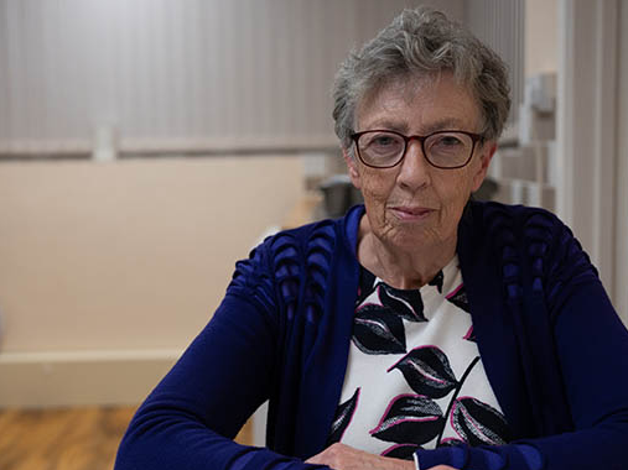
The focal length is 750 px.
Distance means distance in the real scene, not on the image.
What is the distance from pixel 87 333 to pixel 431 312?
2.93 m

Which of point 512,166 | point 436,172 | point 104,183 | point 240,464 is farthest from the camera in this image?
point 104,183

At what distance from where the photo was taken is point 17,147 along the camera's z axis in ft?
12.2

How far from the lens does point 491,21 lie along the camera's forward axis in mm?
2829

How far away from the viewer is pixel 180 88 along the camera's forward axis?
3.74 metres

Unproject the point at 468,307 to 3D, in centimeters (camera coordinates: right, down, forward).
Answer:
(22, 10, 107)

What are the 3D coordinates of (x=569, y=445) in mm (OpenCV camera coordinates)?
(284, 235, 843)

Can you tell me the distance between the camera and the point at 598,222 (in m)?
1.77

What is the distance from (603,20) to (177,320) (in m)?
2.57

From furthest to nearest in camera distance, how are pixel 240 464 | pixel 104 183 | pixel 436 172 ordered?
pixel 104 183 > pixel 436 172 > pixel 240 464

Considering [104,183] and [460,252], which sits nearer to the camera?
[460,252]

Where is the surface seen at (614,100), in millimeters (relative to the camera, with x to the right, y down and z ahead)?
(693, -309, 1738)

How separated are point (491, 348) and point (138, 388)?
2838mm

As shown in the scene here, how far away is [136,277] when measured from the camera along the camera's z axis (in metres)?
3.69

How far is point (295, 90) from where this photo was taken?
378cm

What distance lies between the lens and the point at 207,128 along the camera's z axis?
3.77 m

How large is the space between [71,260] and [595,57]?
269cm

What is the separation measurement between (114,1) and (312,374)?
10.2ft

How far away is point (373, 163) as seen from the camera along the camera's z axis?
1.02 meters

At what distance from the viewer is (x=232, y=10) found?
3714 mm

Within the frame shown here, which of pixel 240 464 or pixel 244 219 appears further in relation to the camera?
pixel 244 219

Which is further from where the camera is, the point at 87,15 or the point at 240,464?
the point at 87,15

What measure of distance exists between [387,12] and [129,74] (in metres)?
1.32
